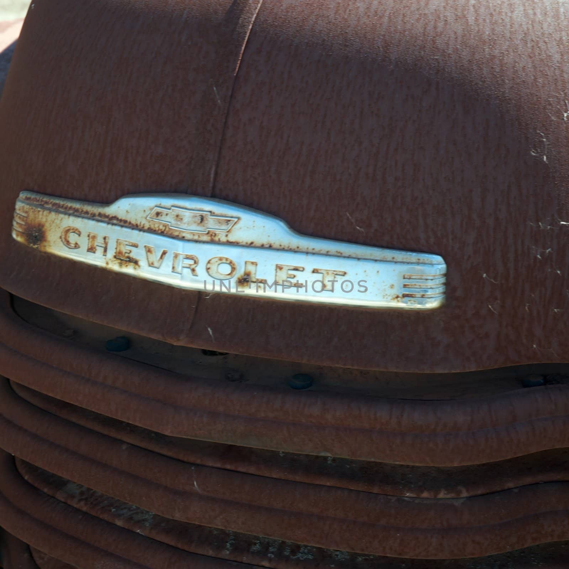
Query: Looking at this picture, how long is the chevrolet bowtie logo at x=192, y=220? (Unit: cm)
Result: 8.6 centimetres
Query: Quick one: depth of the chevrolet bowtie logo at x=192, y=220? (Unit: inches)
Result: 42.5 inches
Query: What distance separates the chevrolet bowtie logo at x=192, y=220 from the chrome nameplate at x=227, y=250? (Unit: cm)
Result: 4.9 centimetres
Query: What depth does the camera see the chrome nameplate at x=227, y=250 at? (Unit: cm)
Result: 106.7 centimetres
